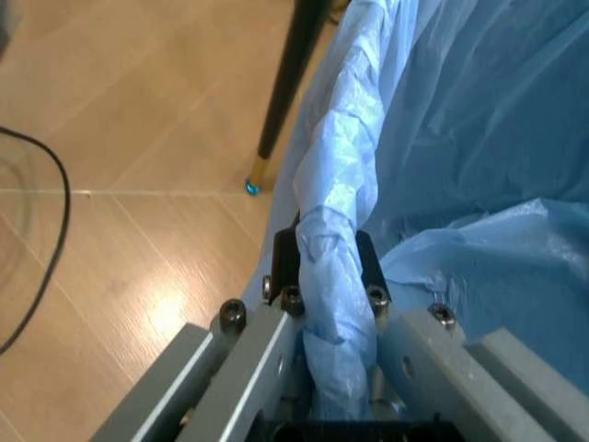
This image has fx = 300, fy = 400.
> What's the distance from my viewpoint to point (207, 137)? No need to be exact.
Estimated at 64 centimetres.
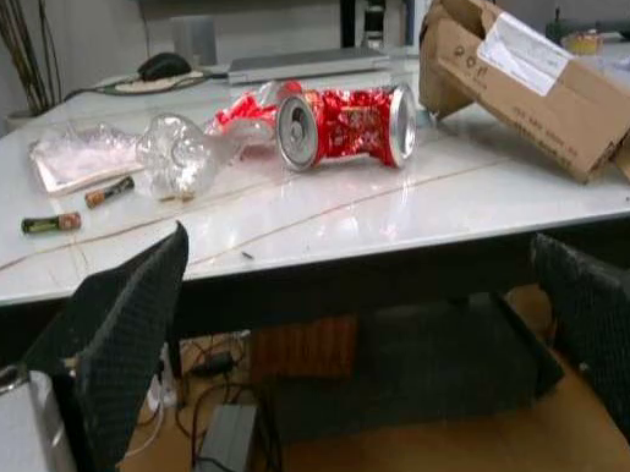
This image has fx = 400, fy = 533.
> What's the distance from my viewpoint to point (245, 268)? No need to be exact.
Estimated at 26 centimetres.
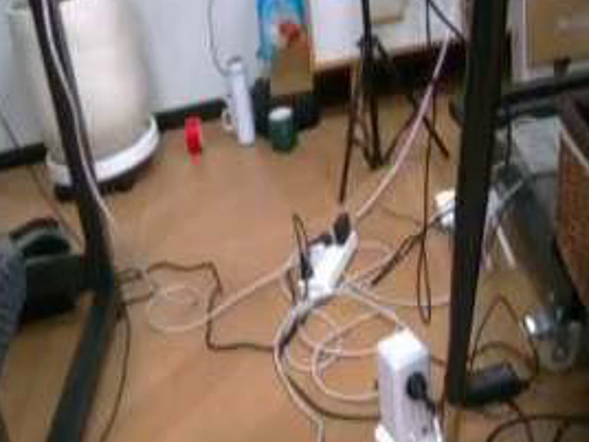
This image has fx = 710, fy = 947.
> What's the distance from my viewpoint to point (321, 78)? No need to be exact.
Estimated at 260 centimetres.
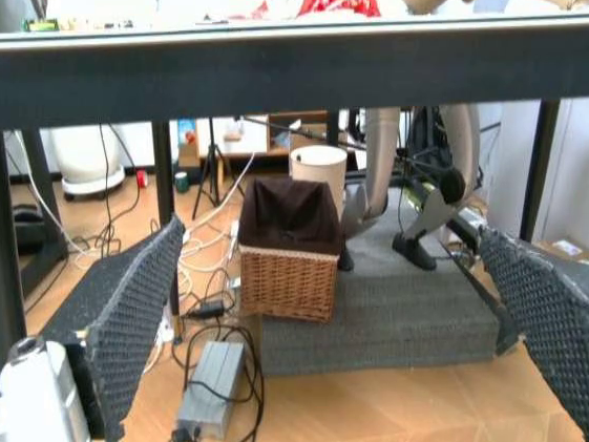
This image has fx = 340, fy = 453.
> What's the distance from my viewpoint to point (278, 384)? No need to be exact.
Estimated at 106 centimetres.
